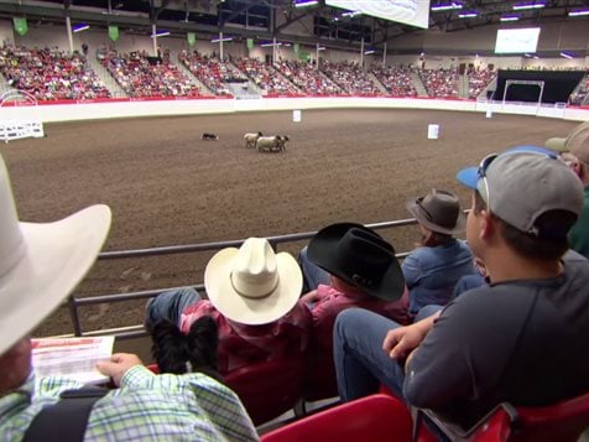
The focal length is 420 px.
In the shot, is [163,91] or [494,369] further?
[163,91]

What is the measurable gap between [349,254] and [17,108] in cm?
2019

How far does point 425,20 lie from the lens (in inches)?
1134

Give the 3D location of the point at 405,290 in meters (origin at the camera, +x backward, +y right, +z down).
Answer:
(-2.47, 0.65, 0.40)

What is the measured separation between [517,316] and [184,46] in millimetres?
36604

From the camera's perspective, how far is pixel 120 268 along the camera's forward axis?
5291mm

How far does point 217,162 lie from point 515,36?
38.3m

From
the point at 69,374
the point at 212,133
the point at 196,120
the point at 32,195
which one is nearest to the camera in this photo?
the point at 69,374

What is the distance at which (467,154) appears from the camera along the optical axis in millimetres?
12730

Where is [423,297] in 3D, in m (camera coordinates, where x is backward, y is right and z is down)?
(-2.87, 0.88, 0.52)

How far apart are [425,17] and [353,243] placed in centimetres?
3115

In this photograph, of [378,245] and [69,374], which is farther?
[378,245]

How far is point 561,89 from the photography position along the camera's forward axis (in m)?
38.6

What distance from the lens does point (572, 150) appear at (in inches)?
104

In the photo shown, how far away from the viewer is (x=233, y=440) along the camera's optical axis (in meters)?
1.02

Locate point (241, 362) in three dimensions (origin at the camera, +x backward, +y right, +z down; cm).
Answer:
(-200, -25, 67)

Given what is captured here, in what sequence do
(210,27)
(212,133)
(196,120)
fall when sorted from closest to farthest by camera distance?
(212,133)
(196,120)
(210,27)

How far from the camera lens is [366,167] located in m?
10.6

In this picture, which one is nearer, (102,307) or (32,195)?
(102,307)

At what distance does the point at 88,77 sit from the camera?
2640cm

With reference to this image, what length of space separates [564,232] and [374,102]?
36.2 m

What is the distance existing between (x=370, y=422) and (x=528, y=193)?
95 cm

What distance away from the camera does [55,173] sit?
932 cm
